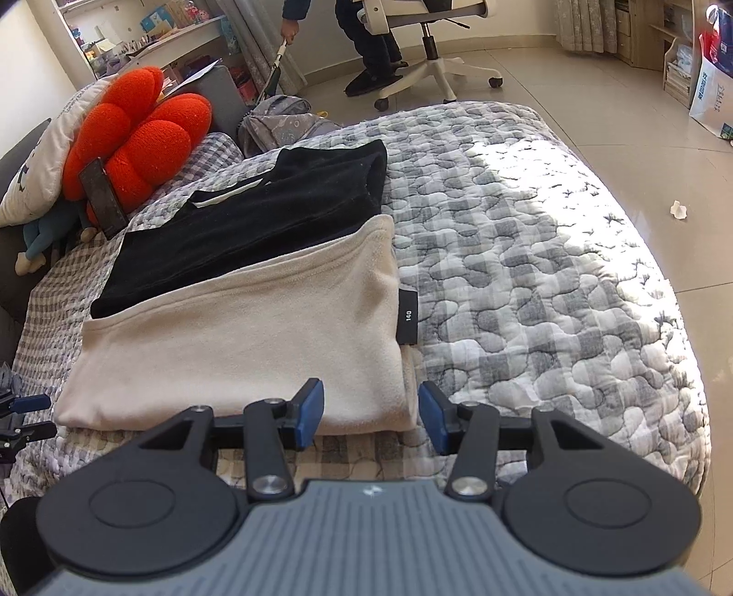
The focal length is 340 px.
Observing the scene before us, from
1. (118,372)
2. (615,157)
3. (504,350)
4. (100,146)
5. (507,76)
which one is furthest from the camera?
(507,76)

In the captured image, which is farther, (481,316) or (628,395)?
(481,316)

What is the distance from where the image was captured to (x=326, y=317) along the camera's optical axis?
21.7 cm

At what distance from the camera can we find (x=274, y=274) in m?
0.246

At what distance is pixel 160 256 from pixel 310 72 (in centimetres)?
206.4

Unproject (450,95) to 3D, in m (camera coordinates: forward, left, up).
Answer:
(1.129, -0.316, 0.815)

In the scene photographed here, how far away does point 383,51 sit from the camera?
1.351 m

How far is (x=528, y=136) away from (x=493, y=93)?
1216 mm

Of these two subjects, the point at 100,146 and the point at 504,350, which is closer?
the point at 504,350

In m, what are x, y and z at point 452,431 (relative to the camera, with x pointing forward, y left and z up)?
(0.088, -0.023, -0.035)

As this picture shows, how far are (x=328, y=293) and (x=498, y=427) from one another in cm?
16.3

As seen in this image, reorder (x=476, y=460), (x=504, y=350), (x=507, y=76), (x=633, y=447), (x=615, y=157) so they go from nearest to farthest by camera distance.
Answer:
(x=476, y=460), (x=633, y=447), (x=504, y=350), (x=615, y=157), (x=507, y=76)

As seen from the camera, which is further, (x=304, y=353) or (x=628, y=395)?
(x=304, y=353)

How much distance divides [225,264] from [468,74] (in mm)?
1471

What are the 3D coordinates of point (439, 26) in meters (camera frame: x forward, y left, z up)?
(1.547, -0.426, 1.702)

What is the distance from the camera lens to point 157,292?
301 mm

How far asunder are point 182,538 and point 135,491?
0.016m

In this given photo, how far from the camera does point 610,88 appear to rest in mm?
1055

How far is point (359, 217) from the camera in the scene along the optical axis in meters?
0.254

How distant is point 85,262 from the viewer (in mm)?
520

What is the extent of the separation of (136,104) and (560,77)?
1.721 m

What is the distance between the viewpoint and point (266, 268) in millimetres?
249

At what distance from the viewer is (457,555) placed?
3.9cm
